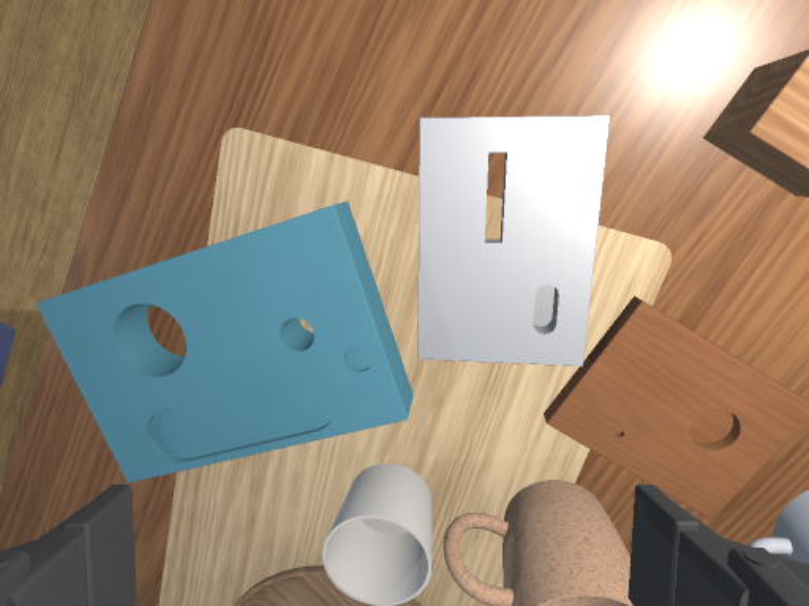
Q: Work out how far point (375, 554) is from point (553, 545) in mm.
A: 136
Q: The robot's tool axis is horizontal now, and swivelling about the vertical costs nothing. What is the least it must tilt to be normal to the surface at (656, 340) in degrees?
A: 90
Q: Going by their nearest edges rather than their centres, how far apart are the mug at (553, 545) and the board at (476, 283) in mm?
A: 92
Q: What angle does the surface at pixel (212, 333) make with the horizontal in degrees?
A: 0
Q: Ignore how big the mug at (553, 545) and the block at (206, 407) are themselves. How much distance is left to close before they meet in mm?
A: 77
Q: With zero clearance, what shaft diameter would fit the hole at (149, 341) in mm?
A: 50
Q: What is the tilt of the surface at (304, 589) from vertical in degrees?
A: 90
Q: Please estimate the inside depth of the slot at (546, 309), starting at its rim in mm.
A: 15
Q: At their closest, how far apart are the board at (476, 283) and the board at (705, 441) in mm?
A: 5
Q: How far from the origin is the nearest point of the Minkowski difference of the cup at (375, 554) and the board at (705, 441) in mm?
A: 101
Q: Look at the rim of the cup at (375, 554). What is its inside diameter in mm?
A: 66
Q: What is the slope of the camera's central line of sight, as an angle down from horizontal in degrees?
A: 73
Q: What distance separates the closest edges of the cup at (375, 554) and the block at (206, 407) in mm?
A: 45
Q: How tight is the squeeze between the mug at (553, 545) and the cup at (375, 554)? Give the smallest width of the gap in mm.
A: 9
